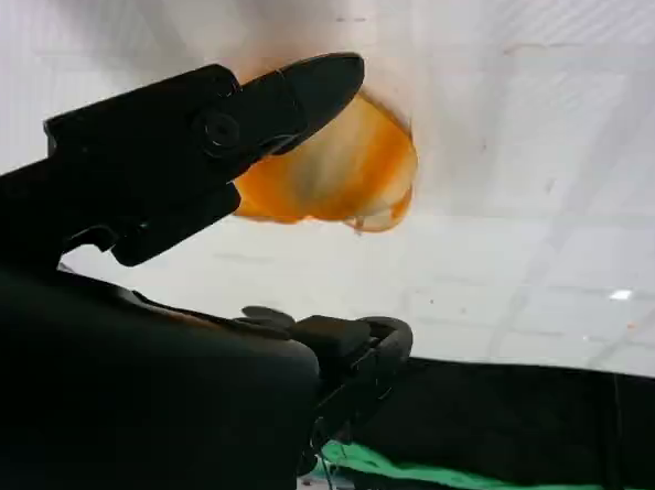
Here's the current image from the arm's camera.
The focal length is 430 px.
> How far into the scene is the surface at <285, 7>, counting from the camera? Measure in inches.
6.5 in
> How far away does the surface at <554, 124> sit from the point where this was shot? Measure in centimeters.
18.7 cm
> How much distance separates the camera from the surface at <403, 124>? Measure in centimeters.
20.5 cm
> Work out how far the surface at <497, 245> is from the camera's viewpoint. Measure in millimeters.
276 mm
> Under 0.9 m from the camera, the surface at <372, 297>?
yep
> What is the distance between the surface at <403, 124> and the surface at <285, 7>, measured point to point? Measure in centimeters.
7.4 cm
